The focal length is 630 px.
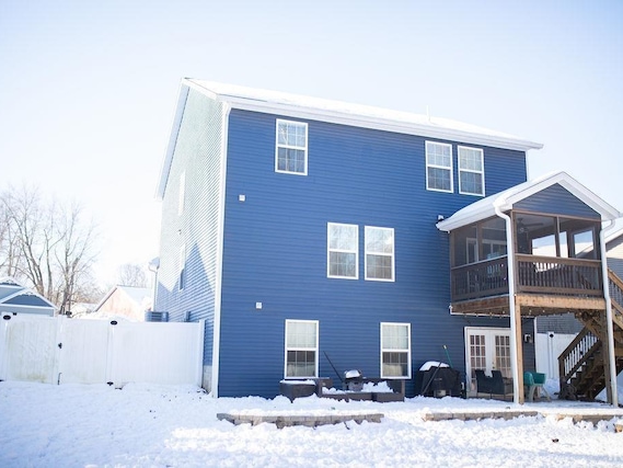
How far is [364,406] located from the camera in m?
14.1

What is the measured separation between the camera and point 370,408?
44.9ft

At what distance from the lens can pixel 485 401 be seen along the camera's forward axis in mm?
16145

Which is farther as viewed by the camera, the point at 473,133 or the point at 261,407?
the point at 473,133

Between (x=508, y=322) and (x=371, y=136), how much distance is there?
22.0ft

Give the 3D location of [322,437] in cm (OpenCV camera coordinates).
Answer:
(18, 327, 1018)

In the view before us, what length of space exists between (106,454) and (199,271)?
9463 millimetres

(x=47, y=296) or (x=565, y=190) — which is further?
(x=47, y=296)

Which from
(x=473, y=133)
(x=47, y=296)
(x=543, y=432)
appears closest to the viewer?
(x=543, y=432)

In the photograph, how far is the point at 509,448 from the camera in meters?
10.1

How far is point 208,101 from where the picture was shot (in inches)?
743

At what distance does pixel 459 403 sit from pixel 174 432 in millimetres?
7860

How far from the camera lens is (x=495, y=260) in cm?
1607

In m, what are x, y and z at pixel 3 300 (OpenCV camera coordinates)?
(-14.91, 3.24, 30.75)

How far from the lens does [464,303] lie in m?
17.2

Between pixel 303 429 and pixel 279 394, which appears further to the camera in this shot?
pixel 279 394

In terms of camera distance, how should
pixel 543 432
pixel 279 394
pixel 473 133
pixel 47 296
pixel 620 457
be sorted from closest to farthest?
pixel 620 457 < pixel 543 432 < pixel 279 394 < pixel 473 133 < pixel 47 296

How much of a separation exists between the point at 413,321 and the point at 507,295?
287 cm

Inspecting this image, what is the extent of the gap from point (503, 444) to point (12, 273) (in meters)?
43.7

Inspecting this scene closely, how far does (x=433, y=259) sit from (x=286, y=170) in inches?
192

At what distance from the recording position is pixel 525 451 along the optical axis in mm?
9995

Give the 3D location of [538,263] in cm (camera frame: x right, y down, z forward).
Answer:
(569, 74, 1595)

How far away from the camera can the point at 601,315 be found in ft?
53.6
